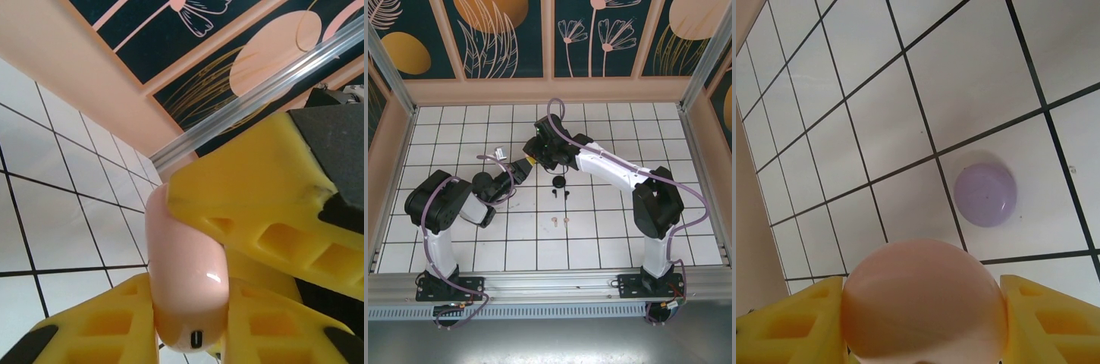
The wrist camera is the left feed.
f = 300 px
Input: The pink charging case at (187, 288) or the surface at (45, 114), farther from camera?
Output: the surface at (45, 114)
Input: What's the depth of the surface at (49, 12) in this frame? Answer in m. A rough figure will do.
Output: 0.41 metres
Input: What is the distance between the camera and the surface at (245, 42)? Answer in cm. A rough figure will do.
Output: 64 centimetres
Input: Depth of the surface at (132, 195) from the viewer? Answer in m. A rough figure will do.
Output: 0.54 metres
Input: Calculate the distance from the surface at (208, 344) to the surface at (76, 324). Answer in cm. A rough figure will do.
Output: 3 centimetres
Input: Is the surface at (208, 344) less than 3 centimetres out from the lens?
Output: no
